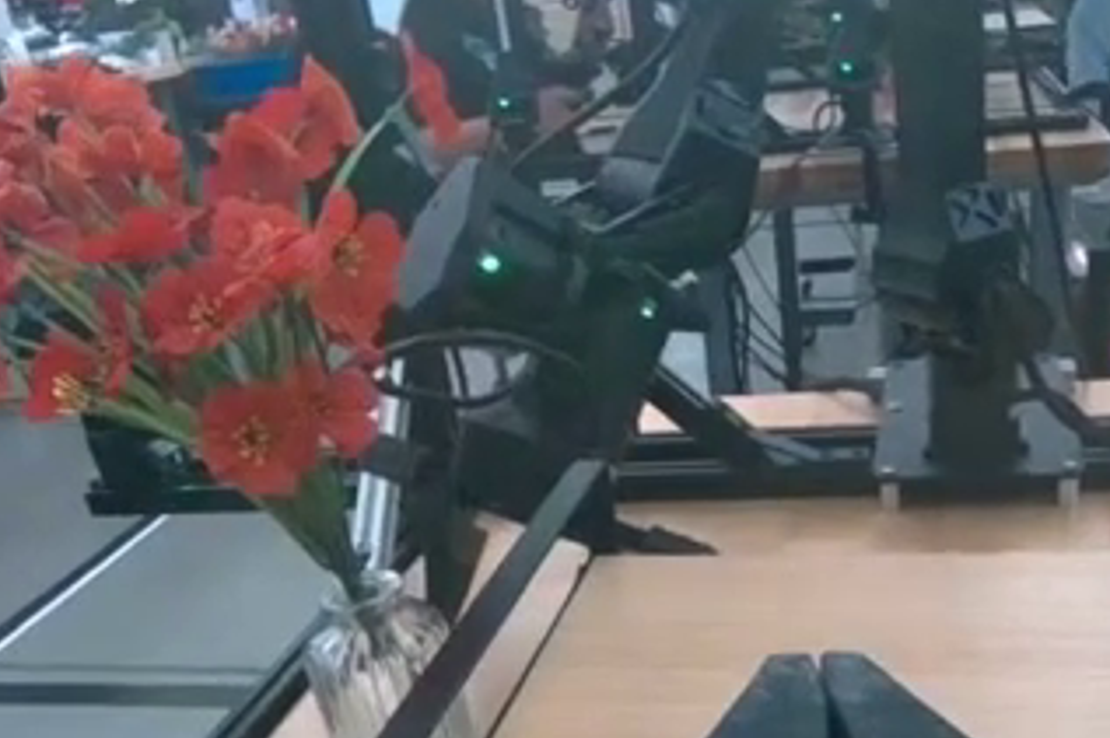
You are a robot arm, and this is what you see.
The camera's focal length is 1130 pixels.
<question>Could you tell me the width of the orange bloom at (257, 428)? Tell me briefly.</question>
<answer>The span of the orange bloom at (257, 428) from edge to edge is 33 mm.</answer>
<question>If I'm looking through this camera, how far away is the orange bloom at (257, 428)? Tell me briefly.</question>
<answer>The estimated depth of the orange bloom at (257, 428) from the camera is 346 mm.</answer>
